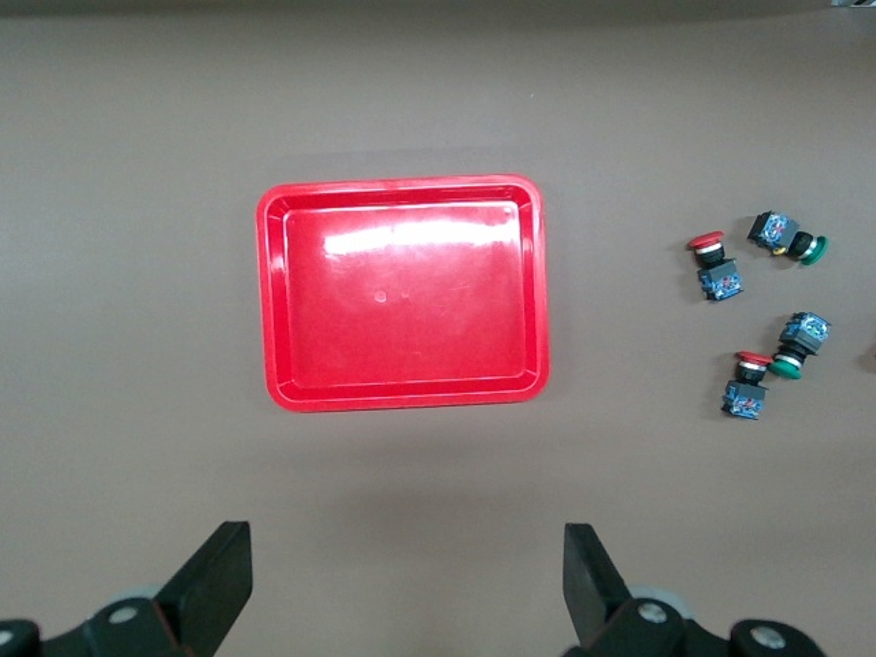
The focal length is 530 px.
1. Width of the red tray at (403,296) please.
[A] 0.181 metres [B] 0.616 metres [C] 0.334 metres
[C] 0.334 metres
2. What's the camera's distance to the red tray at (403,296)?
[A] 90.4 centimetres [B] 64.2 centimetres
[B] 64.2 centimetres
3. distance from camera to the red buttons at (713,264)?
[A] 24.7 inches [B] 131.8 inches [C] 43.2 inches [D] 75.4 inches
[A] 24.7 inches
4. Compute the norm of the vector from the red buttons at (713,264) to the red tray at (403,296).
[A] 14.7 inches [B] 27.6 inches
[A] 14.7 inches
